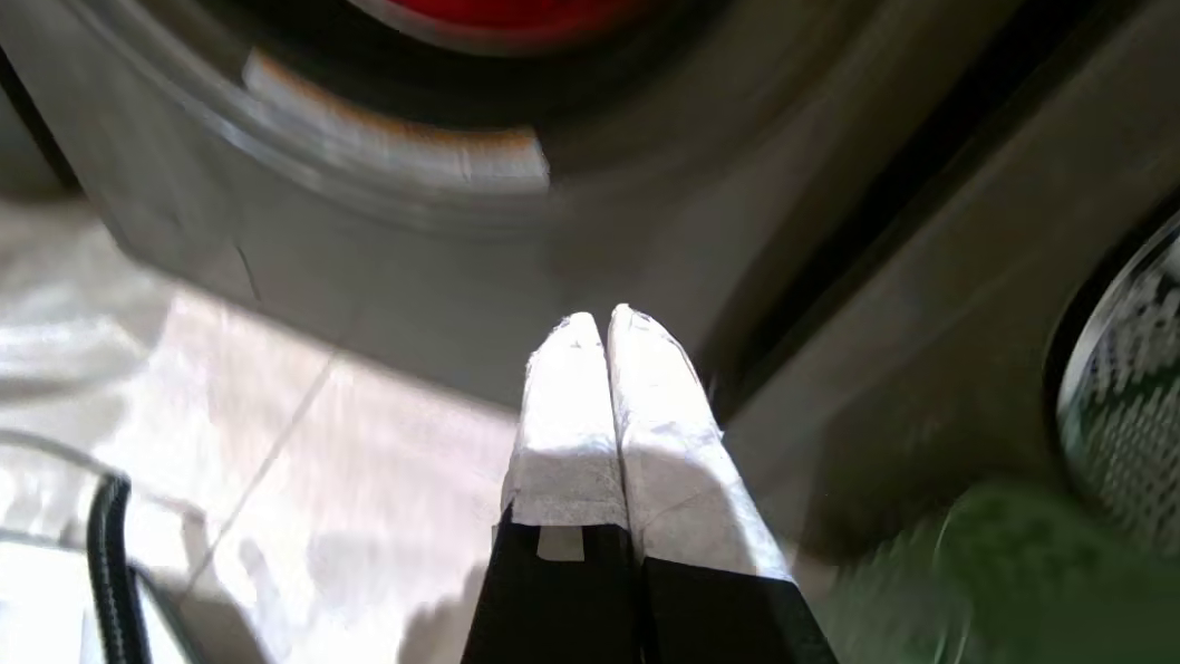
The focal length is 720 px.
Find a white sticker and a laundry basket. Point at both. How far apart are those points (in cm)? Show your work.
White sticker: pixel (450, 157), depth ≈ 54.1 cm
Laundry basket: pixel (1019, 635), depth ≈ 67.1 cm
Gap across the image ≈ 66.2 cm
Depth gap = 67.1 - 54.1 = 13.0 cm
Distance = √(gap across the image² + depth gap²) = √(66.2² + 13.0²) = 67.5 cm
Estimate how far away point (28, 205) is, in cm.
82.1
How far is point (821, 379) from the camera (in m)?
0.569
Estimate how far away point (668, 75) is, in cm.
44.2
